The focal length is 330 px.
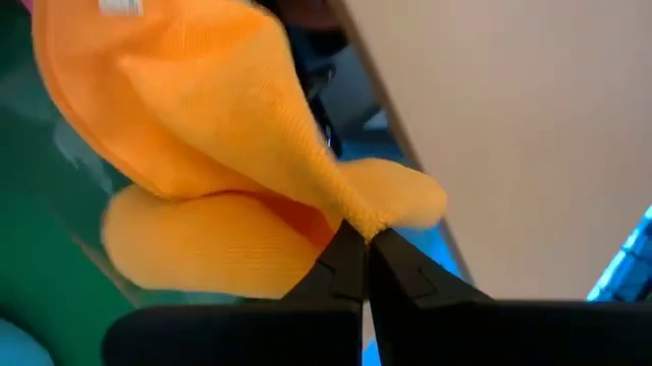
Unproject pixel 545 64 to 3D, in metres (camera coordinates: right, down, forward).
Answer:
(0.361, -0.195, 0.534)

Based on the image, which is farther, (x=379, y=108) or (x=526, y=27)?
(x=526, y=27)

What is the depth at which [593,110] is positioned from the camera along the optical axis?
2.076 feet

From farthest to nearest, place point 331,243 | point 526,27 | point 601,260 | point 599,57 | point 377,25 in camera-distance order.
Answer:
point 601,260 > point 599,57 > point 526,27 > point 377,25 > point 331,243

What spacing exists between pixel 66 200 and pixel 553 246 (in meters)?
0.75

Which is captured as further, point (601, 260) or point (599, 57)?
point (601, 260)

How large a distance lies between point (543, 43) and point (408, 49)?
0.965 ft

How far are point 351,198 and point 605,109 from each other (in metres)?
0.81

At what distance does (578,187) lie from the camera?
64.5 cm

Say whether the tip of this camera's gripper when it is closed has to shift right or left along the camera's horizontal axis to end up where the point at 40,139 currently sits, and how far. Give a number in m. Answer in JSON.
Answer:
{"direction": "left", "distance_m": 0.232}

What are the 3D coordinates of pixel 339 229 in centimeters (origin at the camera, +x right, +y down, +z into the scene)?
(0.4, 1.3, 9.6)

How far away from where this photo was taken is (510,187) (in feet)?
1.73

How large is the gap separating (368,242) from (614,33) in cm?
83.0

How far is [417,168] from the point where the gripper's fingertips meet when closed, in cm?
33.6

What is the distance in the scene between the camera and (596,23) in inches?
23.33

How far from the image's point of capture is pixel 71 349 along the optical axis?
28.3 cm

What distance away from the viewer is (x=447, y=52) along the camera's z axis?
16.55 inches

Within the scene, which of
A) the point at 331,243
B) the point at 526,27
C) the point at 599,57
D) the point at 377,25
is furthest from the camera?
the point at 599,57

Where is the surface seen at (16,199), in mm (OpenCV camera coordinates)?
(-238, 13, 253)

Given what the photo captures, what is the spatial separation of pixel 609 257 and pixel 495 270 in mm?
459

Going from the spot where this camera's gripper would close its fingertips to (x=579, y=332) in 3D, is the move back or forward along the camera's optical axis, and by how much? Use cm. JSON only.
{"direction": "back", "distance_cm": 7.5}

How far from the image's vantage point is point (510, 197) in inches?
20.95

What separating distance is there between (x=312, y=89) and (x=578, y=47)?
1.754 ft

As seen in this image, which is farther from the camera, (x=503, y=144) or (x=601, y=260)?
(x=601, y=260)

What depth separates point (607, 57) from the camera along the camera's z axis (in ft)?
2.07

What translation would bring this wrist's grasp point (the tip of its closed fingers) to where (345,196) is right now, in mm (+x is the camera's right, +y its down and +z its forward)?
(-4, -14, -8)

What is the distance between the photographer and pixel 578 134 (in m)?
0.62
